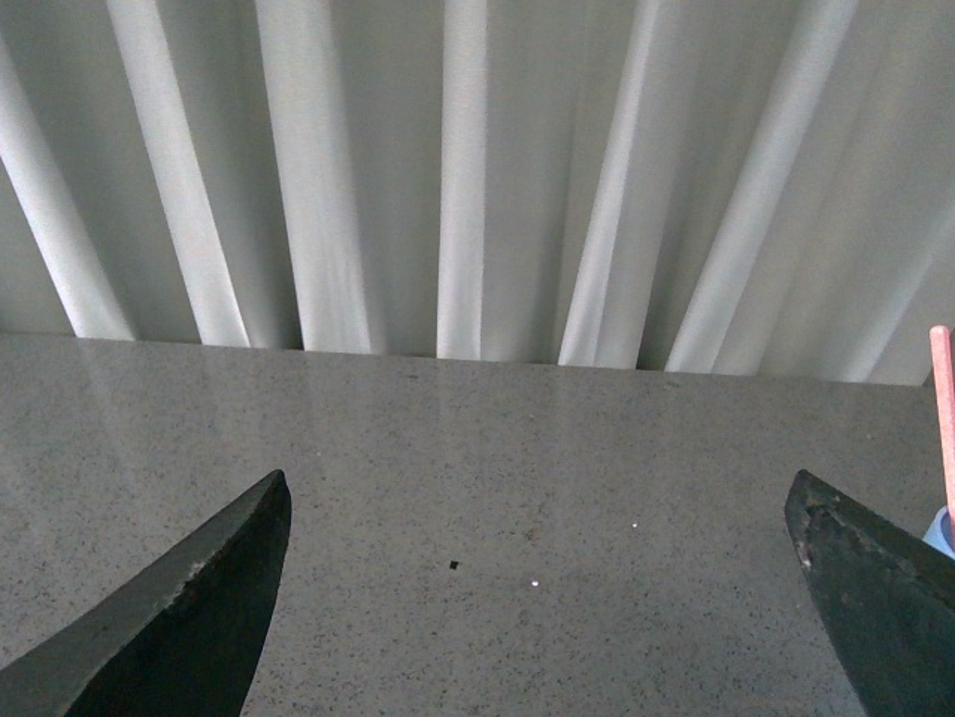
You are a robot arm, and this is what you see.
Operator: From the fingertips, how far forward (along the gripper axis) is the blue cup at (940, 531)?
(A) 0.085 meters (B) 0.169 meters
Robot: (B)
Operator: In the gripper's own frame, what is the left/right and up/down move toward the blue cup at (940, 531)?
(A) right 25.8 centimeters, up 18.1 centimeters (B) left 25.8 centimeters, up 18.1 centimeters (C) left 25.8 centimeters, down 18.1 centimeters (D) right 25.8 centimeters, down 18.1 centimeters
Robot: (D)
